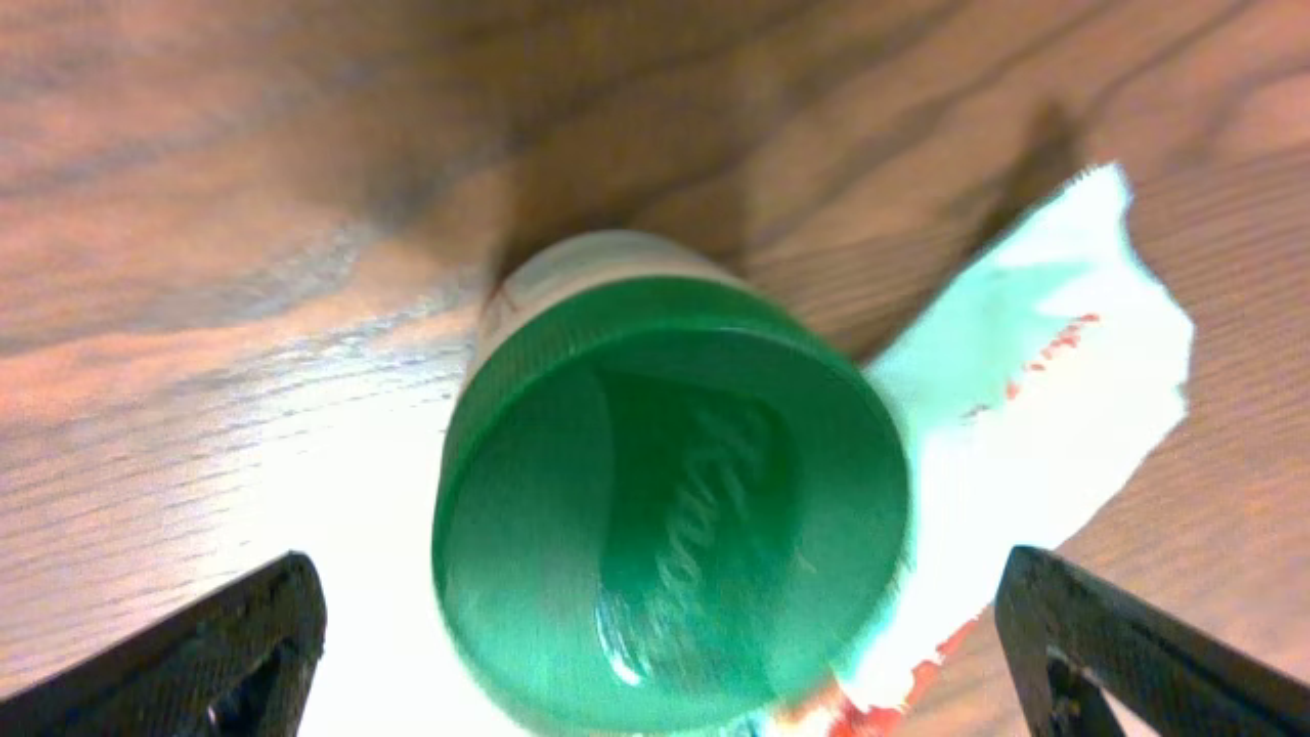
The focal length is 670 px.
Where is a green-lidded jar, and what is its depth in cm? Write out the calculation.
Location: (670, 529)
Edges: (441, 482), (907, 482)
Size in the image = 907 - 441 = 466 px
Real size ≈ 6.0 cm
Depth = focal length · real size / size in the image = 670 · 6.0 / 466 = 8.6 cm
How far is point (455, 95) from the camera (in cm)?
14.1
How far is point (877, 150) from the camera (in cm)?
16.0
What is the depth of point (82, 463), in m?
0.150
